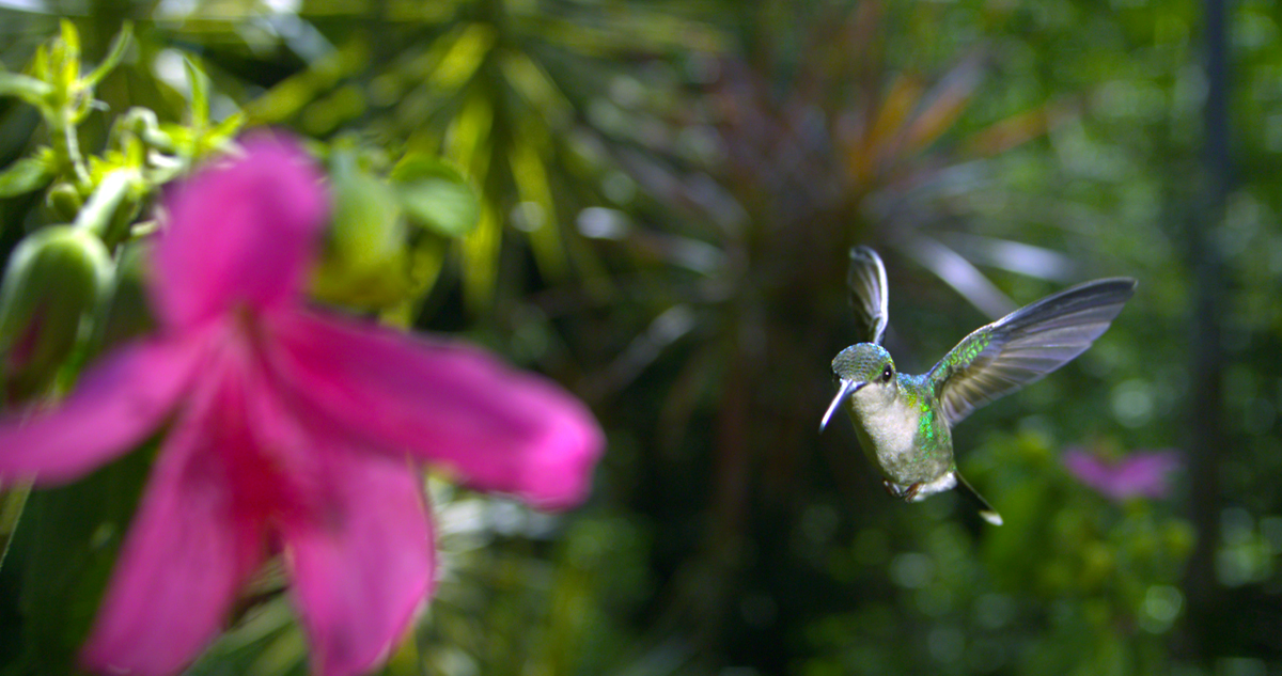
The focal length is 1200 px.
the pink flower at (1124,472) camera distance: 59.3 centimetres
